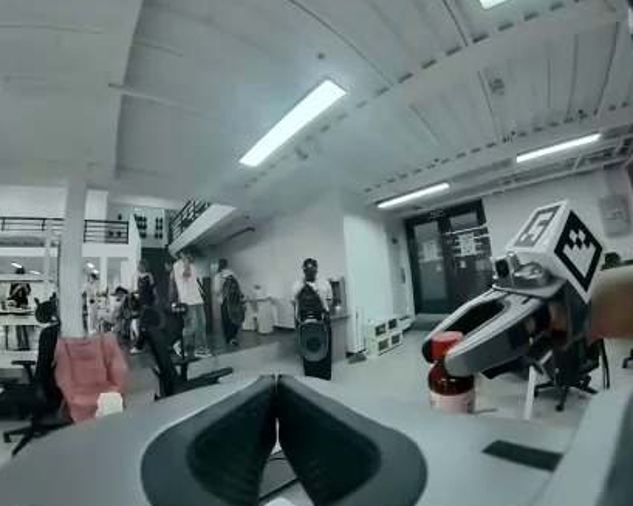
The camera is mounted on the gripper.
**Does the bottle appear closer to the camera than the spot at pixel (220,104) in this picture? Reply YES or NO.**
YES

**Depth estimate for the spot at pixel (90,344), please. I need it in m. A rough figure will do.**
1.5 m

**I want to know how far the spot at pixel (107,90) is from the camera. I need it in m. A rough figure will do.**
1.0 m

